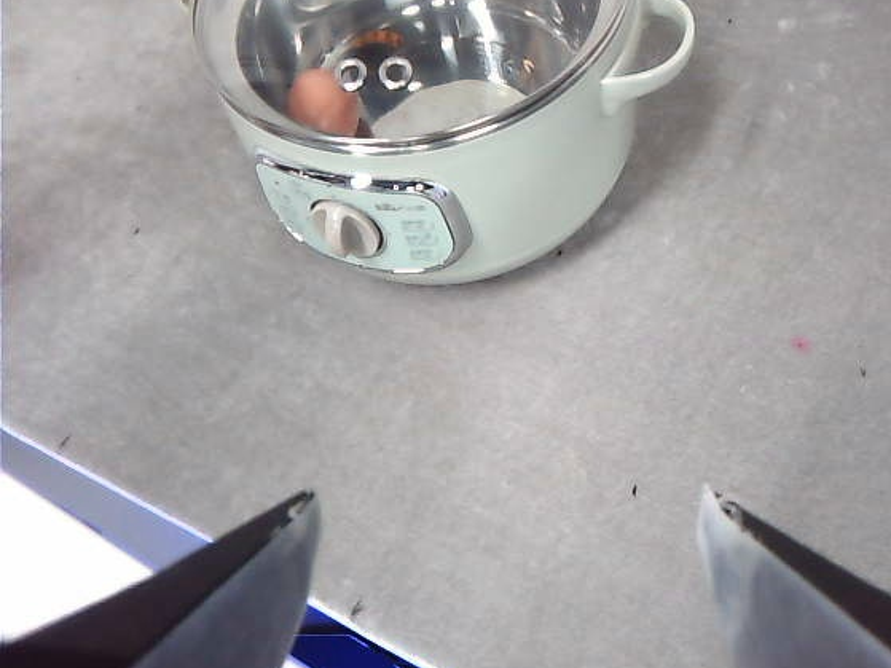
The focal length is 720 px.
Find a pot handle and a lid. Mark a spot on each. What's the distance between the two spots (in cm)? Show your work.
Pot handle: at (628, 86), depth ≈ 36.5 cm
Lid: at (356, 70), depth ≈ 47.0 cm
Difference across the image ≈ 17.0 cm
Depth difference = 47.0 − 36.5 = 10.5 cm
Total distance = √(difference across the image² + depth difference²) = √(17.0² + 10.5²) = 20.0 cm
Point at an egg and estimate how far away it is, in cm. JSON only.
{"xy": [321, 106], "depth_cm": 42.5}
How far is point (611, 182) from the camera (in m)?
0.441
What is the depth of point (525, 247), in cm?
42.0
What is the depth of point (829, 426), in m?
0.398
